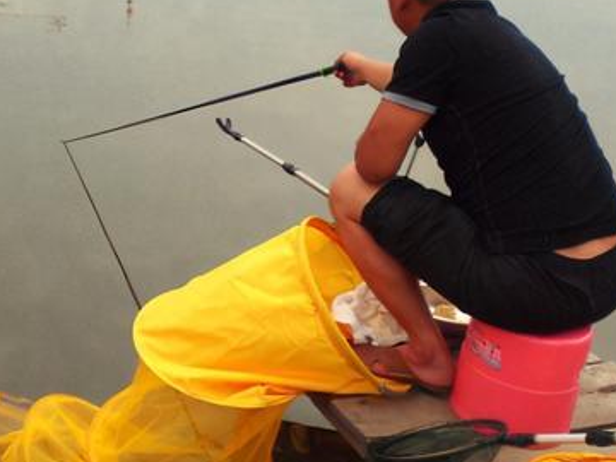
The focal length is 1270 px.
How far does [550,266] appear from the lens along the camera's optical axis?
3248 millimetres

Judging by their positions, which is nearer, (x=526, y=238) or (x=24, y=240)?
(x=526, y=238)

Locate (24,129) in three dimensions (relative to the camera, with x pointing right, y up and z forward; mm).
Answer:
(-1411, 508, 6266)

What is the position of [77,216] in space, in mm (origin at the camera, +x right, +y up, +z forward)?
(-988, 62, 5412)

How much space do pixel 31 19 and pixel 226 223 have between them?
3.27m

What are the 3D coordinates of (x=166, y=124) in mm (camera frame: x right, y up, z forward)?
(-735, 557, 6579)

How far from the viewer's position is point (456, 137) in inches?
130

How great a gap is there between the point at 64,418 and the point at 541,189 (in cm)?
147

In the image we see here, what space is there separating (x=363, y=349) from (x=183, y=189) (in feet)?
7.72

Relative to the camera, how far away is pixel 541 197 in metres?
3.24

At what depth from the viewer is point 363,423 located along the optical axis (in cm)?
343

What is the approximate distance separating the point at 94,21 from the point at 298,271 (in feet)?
17.4

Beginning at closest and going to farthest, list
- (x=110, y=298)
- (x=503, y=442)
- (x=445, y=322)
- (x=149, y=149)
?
1. (x=503, y=442)
2. (x=445, y=322)
3. (x=110, y=298)
4. (x=149, y=149)

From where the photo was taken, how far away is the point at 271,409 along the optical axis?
11.2ft

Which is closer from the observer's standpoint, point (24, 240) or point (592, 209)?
point (592, 209)

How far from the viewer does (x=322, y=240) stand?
3.67m

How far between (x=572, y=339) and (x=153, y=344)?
3.60 ft

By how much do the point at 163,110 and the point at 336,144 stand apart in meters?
0.98

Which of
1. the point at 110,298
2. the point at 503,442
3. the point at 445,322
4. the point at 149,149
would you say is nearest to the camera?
the point at 503,442

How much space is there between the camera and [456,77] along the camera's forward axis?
3.19 metres

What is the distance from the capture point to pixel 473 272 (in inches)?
129

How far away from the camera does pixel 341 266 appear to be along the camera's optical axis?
12.2 ft

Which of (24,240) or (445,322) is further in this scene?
(24,240)
